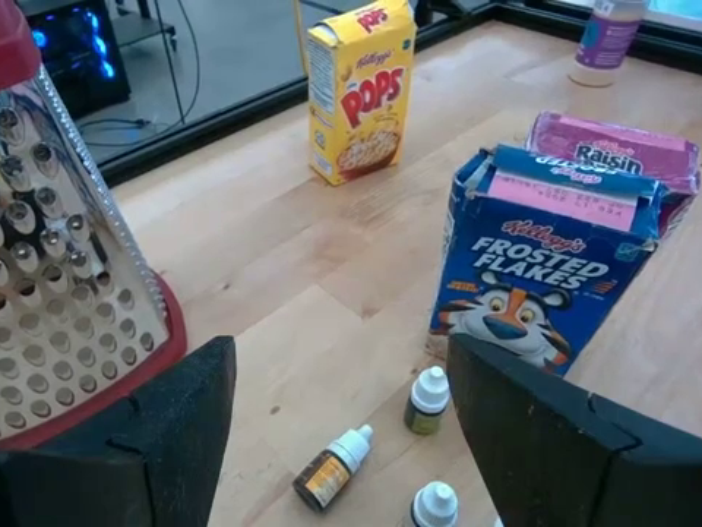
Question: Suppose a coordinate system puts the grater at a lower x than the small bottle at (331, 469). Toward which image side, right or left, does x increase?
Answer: Right

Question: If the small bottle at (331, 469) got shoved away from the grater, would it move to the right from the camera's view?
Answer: Yes

